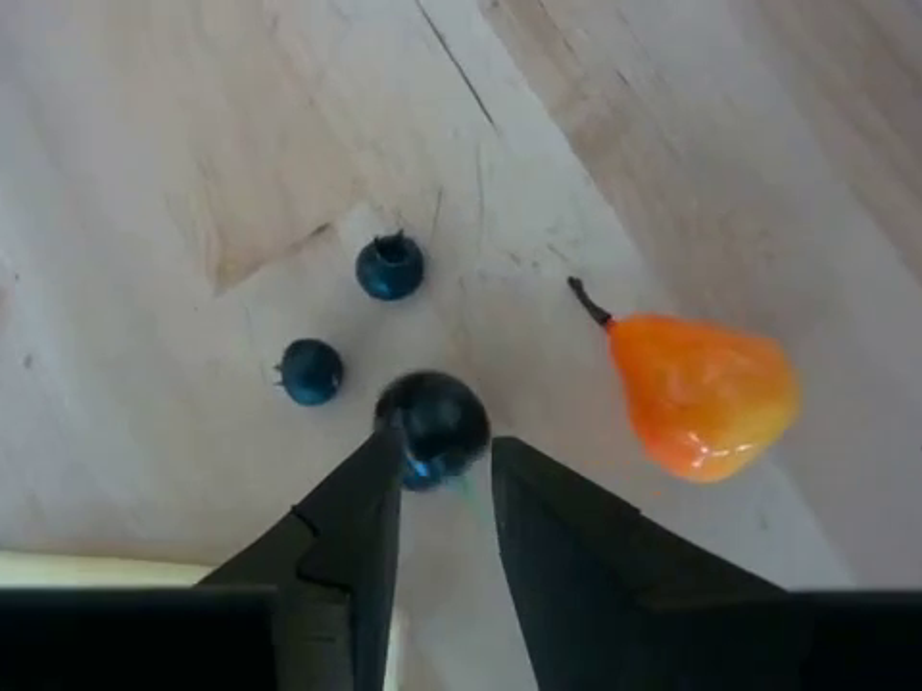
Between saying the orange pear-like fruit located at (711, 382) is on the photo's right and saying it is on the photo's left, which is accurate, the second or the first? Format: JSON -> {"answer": "the first"}
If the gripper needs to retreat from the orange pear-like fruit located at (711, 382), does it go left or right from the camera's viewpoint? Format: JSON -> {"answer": "left"}
